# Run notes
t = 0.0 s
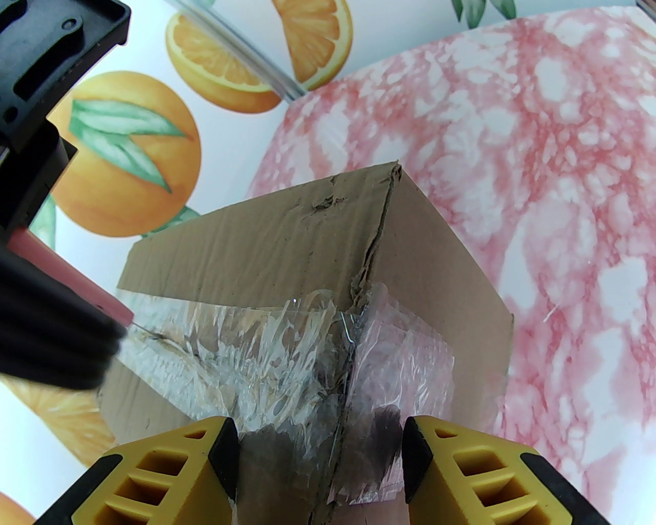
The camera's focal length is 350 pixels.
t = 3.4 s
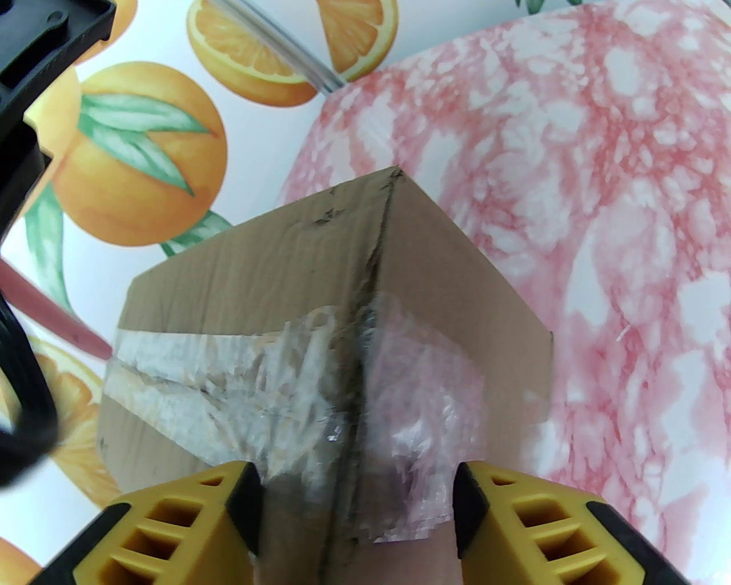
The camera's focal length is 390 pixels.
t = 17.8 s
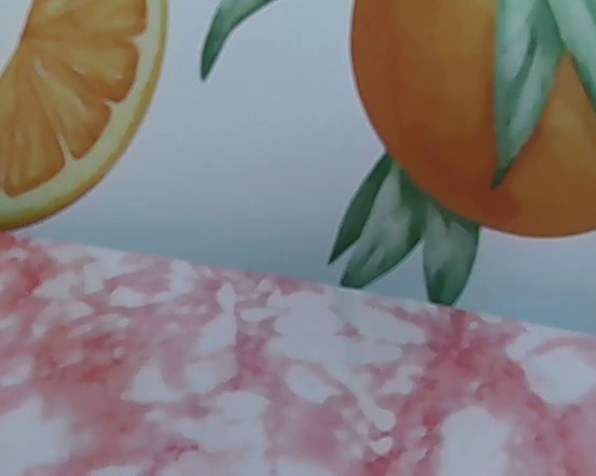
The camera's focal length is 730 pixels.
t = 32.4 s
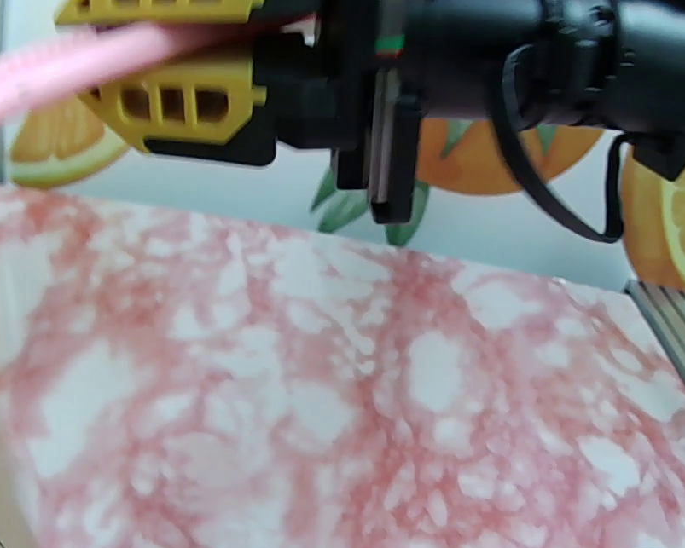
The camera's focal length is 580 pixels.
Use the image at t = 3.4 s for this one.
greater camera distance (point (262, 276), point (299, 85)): point (299, 85)
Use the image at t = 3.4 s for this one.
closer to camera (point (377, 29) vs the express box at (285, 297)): express box at (285, 297)
